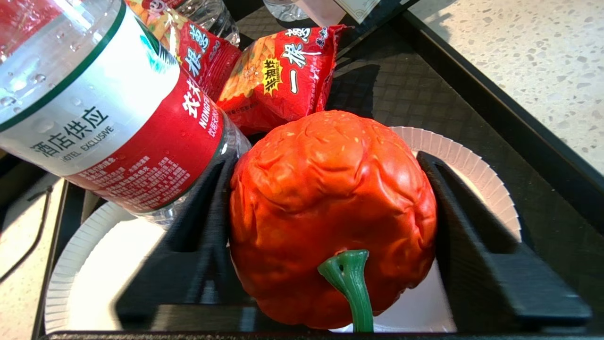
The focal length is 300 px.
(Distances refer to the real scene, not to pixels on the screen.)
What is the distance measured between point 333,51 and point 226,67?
0.090m

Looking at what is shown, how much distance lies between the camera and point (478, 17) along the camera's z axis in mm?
220

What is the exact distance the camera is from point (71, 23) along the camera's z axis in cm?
9.4

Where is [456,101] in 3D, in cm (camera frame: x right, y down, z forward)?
(9.8, -4.5, 19.2)

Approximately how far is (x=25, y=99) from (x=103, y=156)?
0.029 m

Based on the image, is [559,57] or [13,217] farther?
[13,217]

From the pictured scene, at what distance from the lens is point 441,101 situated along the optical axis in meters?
0.196

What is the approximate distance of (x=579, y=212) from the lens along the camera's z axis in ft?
0.457

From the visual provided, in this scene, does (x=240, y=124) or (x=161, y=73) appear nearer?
(x=161, y=73)

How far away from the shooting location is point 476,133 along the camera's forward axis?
0.580 ft

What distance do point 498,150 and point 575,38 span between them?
0.307ft

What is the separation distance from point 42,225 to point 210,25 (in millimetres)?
255

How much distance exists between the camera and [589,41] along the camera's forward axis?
0.592 feet

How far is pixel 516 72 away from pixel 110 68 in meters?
0.217

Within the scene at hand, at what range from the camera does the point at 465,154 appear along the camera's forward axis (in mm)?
157

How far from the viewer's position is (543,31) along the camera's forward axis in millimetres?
195

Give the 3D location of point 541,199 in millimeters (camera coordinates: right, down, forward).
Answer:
(118, 14, 148)

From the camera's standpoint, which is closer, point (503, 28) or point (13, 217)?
point (503, 28)

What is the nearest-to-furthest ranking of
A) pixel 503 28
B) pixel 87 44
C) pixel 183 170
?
pixel 87 44, pixel 183 170, pixel 503 28

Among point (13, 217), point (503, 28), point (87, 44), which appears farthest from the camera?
point (13, 217)

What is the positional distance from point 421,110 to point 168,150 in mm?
155

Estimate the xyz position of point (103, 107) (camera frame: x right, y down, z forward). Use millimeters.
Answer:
(-70, -22, 104)

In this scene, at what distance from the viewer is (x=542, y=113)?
167 millimetres
